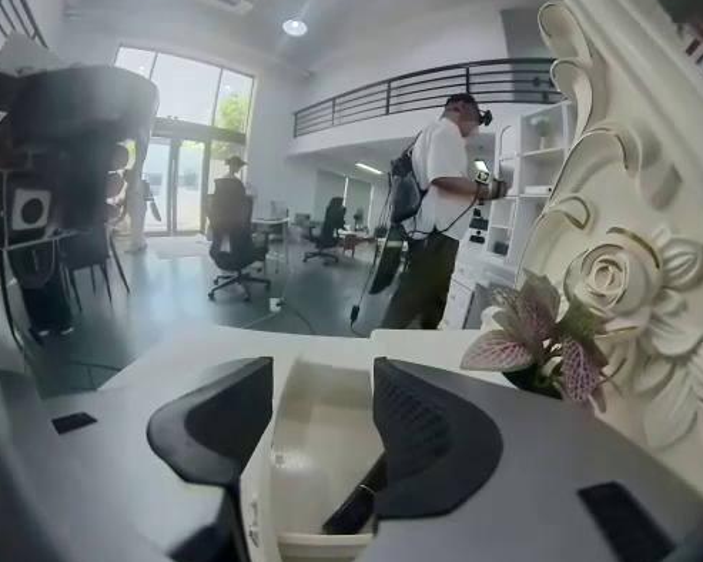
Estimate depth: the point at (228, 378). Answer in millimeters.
~75 mm
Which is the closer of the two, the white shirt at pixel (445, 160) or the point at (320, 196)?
the white shirt at pixel (445, 160)
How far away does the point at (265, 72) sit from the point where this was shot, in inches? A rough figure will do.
~141 in
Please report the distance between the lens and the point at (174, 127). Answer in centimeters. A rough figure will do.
~297 cm
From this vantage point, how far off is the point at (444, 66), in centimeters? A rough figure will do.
~248 cm
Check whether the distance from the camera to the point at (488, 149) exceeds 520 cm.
nope
